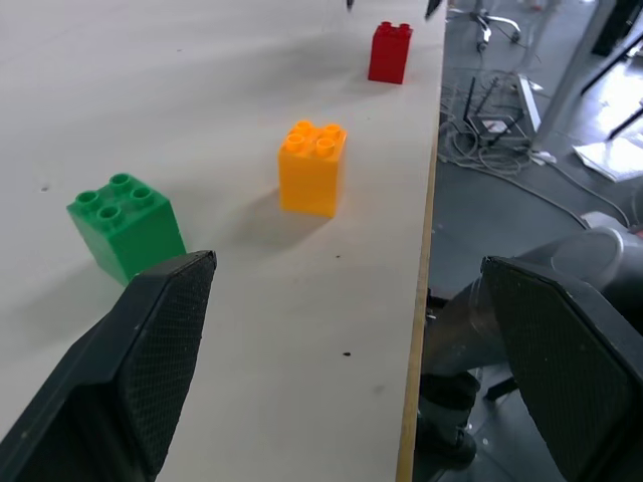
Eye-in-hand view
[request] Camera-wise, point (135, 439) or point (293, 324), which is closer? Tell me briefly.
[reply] Looks like point (135, 439).
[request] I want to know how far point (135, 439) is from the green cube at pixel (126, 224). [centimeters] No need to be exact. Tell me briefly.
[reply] About 12 cm, straight-line.
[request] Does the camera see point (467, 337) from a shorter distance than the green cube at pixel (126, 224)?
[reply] nope
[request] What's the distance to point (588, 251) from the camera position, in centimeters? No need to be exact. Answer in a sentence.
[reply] Point (588, 251) sits about 37 cm away.
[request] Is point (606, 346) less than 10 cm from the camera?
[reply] yep
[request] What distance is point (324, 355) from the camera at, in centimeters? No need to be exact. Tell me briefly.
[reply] Looks like 16 cm.
